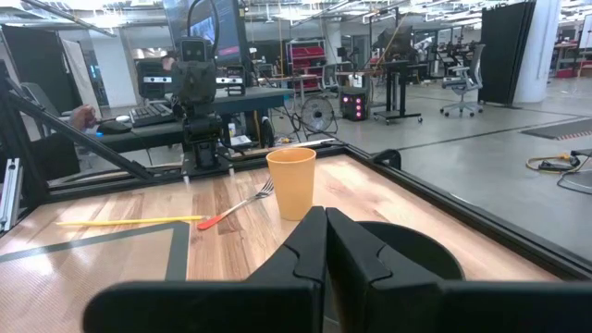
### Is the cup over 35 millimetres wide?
yes

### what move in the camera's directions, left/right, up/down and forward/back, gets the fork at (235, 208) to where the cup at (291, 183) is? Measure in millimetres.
right: 108, up: 51, back: 87

